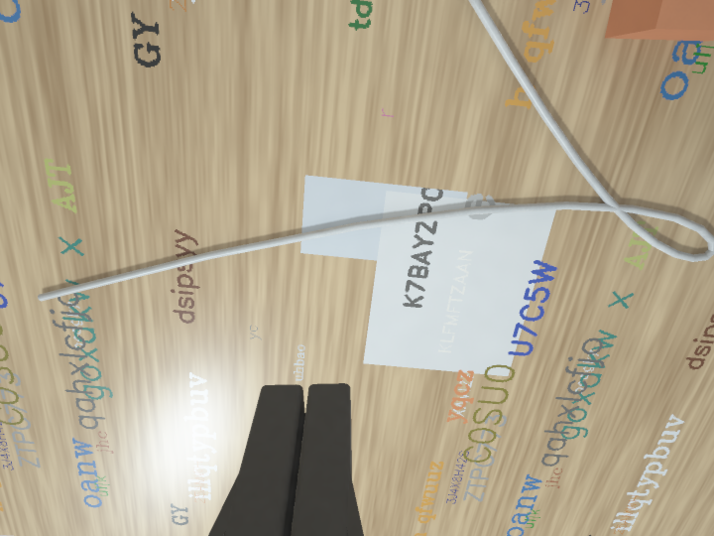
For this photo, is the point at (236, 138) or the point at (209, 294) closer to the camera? point at (236, 138)
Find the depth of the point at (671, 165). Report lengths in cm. 17
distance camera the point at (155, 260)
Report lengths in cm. 18
